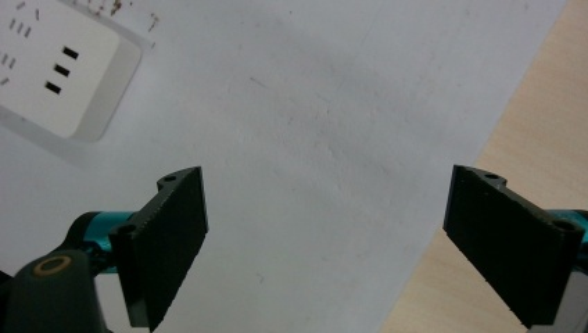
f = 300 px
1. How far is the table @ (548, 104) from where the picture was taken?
Around 242 millimeters
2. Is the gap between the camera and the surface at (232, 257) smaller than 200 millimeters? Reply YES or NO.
NO
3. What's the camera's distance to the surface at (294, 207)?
Around 240 millimeters
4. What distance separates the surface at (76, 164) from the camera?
Around 245 millimeters
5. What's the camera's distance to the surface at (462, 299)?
Around 246 millimeters
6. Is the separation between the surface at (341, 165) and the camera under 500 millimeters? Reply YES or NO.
YES
